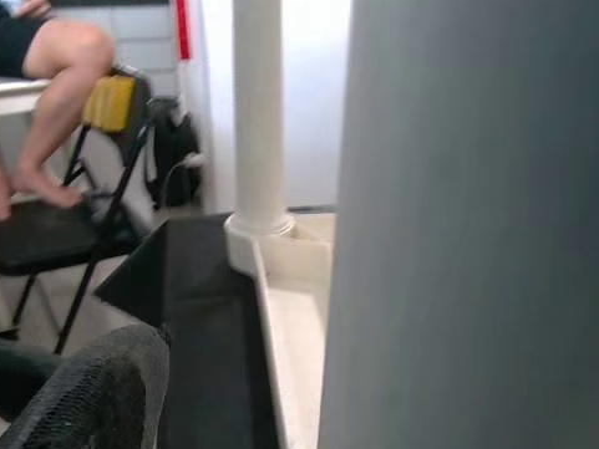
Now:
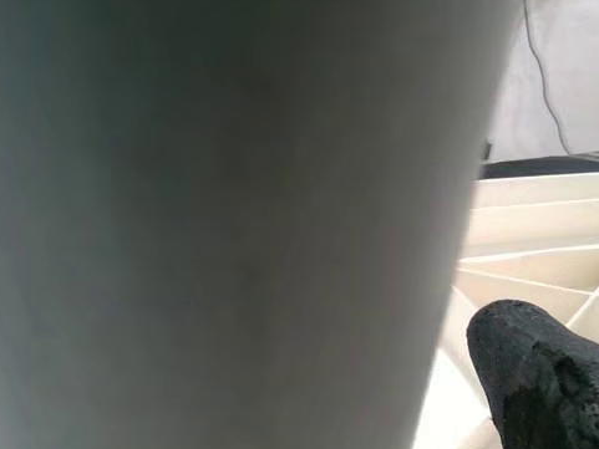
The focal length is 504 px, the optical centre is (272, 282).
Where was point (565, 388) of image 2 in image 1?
on the gripper
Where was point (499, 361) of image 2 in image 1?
on the gripper
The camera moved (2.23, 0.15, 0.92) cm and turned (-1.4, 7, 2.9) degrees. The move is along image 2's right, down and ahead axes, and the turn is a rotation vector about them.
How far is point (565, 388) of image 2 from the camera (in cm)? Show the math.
Same point in image 1: it moves with the camera, so can't triangulate
Estimated depth: about 6.7 cm
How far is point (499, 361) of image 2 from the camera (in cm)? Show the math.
Same point in image 1: it moves with the camera, so can't triangulate
Estimated depth: about 8.2 cm
